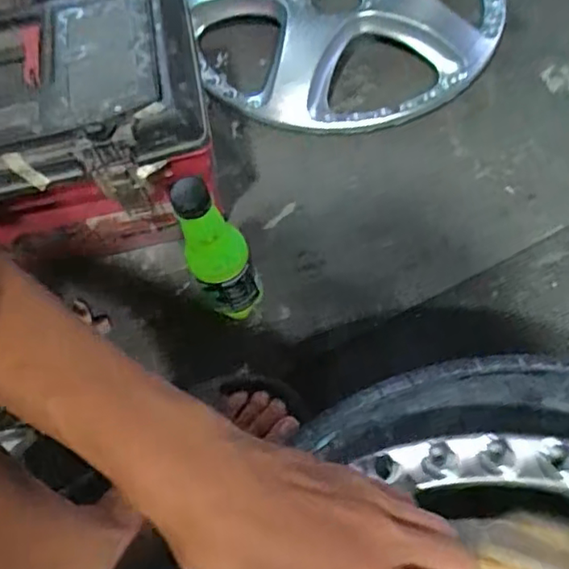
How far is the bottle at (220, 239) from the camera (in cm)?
54.8
